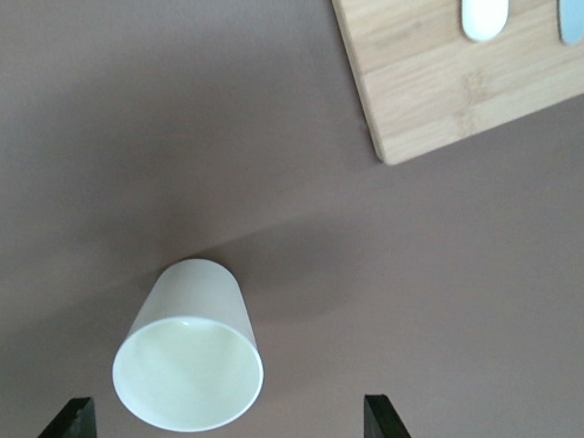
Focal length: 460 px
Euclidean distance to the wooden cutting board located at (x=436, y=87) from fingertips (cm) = 19
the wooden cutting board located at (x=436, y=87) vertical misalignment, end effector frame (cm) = up by 13
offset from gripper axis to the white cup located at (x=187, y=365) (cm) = left by 3 / down by 3
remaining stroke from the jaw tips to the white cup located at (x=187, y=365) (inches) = 4
